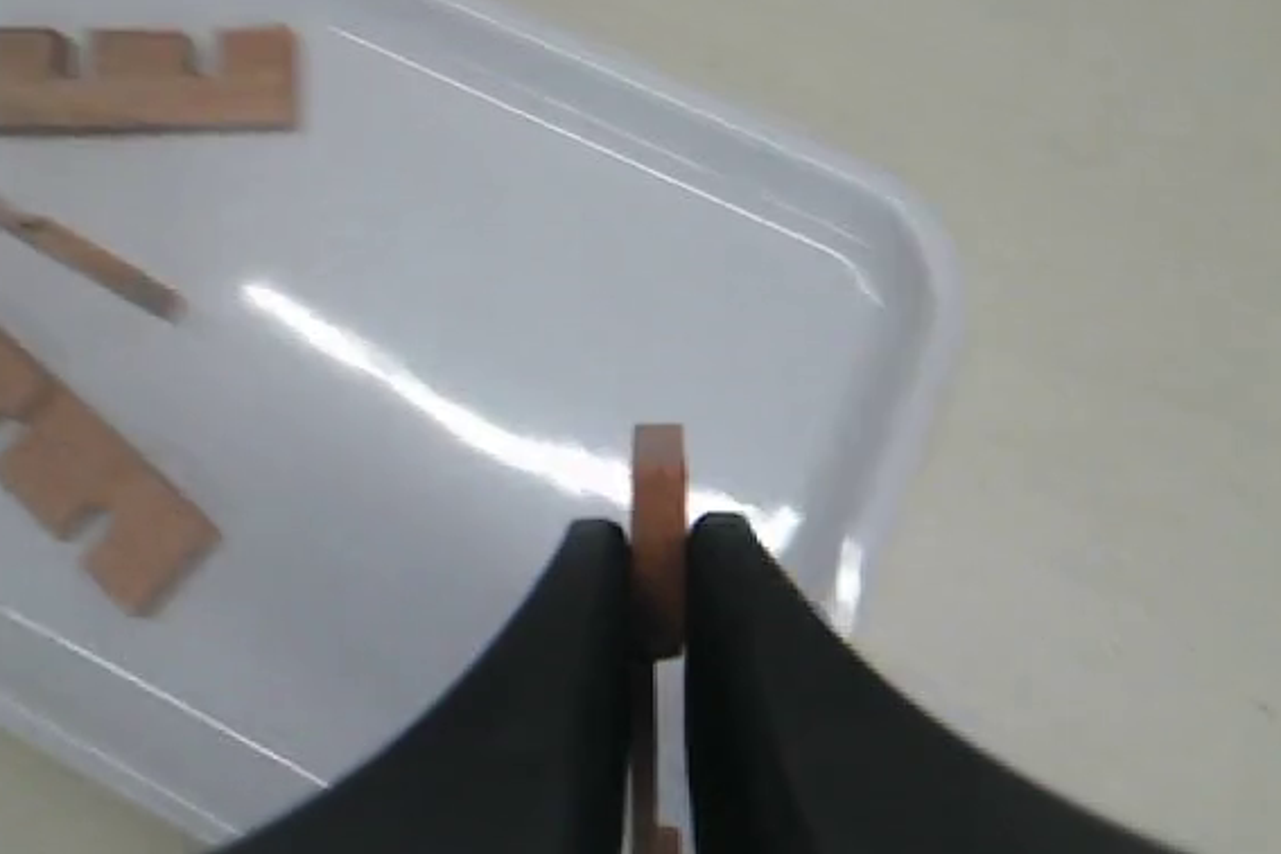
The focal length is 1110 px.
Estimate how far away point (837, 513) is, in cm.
25.1
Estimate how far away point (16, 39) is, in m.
0.272
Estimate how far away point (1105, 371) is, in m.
0.256
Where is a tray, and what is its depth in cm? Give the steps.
Location: (513, 249)
Edge pixels: (166, 816), (498, 9)
Size in pixels = sqrt((498 - 166)^2 + (816 - 9)^2) = 873 px
True size ≈ 19.8 cm
Depth = focal length * true size / size in pixels = 1110 * 19.8 / 873 = 25.2 cm
